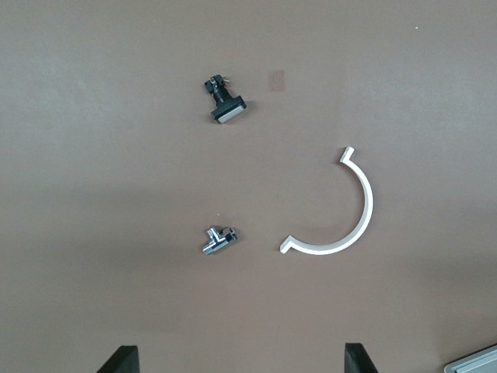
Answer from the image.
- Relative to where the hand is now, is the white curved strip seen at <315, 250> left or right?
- right
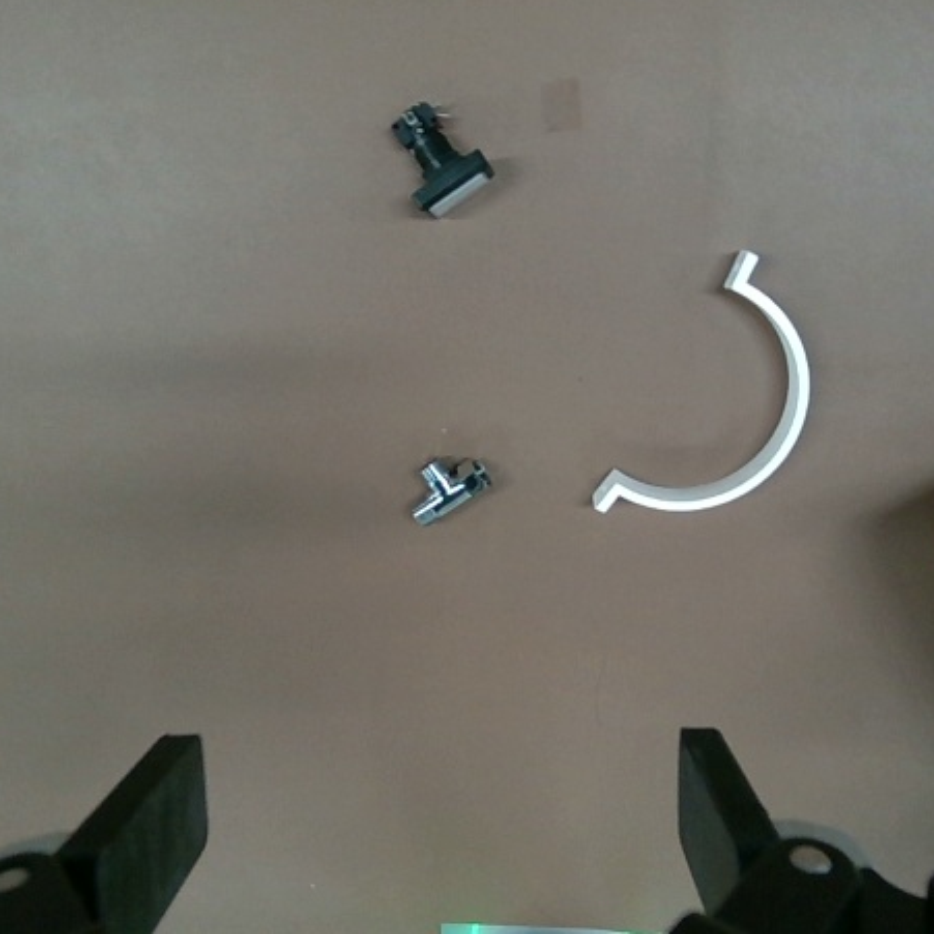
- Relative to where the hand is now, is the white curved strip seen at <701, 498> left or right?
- right
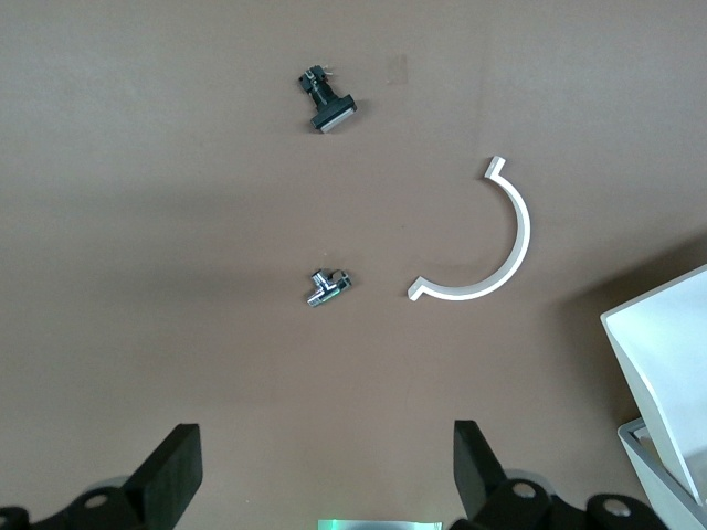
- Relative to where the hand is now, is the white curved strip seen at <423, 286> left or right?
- right
